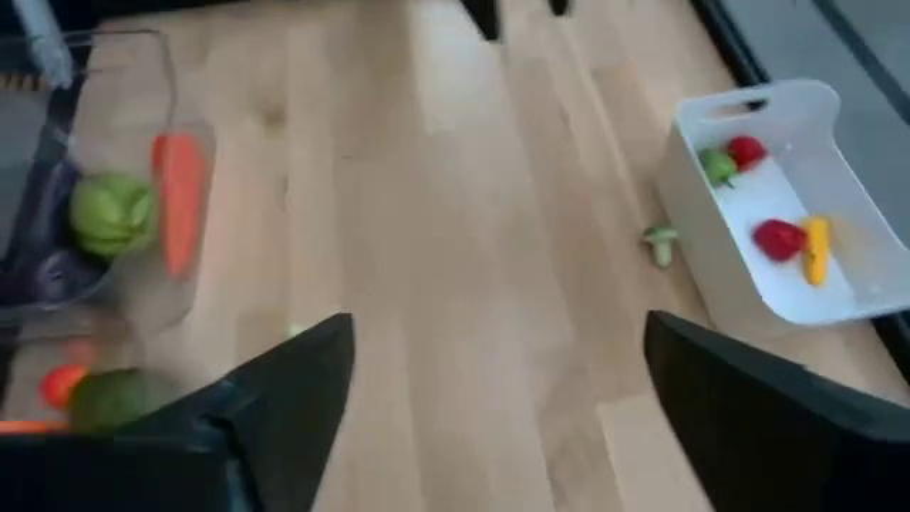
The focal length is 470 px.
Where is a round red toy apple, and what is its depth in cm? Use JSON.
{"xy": [747, 151], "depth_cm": 42.4}
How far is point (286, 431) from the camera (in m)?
0.075
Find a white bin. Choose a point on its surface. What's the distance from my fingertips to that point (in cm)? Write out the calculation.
Where the fingertips would meet: pixel (499, 337), depth: about 10.9 cm
White bin: pixel (762, 303), depth: about 31.4 cm
Ahead = object depth - fingertip depth = 31.4 - 10.9 = 20.5 cm
Right of the fingertips: about 19.8 cm
Down from the fingertips: about 1.2 cm
Straight-line distance = sqrt(ahead^2 + right^2 + down^2) = sqrt(20.5^2 + 19.8^2 + 1.2^2) = 28.5 cm
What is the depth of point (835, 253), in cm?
40.0
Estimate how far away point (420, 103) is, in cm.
49.5
